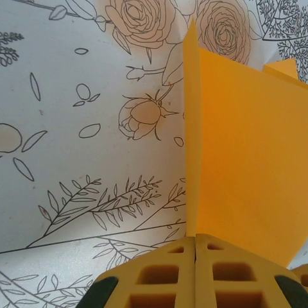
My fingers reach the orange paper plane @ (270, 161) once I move 3.4 cm right, 2.0 cm up and 3.2 cm forward.
